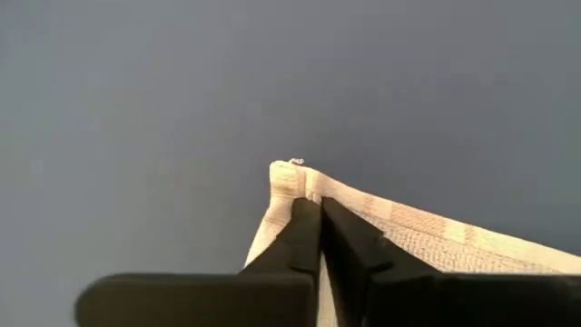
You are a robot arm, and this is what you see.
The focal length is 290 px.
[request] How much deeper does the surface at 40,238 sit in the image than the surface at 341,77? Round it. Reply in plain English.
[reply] Looks like 0.02 meters.
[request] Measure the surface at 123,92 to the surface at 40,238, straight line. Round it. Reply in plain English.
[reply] Around 0.07 meters, point to point.
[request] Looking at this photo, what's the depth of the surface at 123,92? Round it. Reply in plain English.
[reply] Maybe 0.10 meters.
